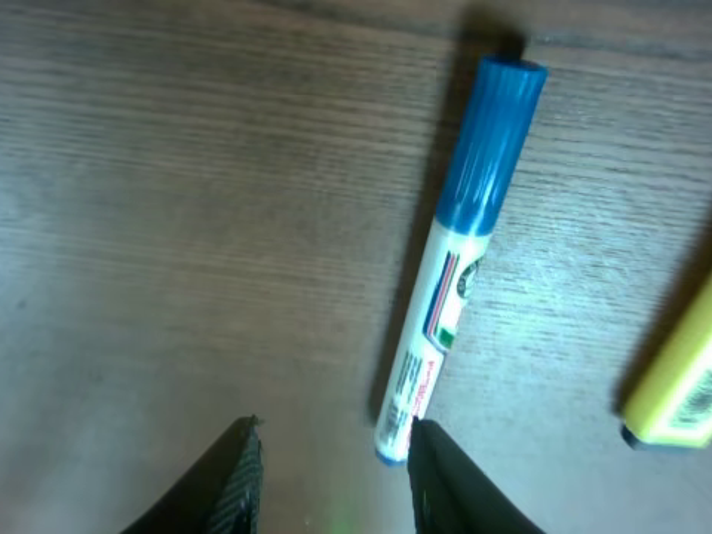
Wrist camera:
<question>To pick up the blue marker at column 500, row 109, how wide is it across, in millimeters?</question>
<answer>Just about 14 mm.</answer>
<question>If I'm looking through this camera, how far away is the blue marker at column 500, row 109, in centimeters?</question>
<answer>About 10.1 cm from the camera.</answer>
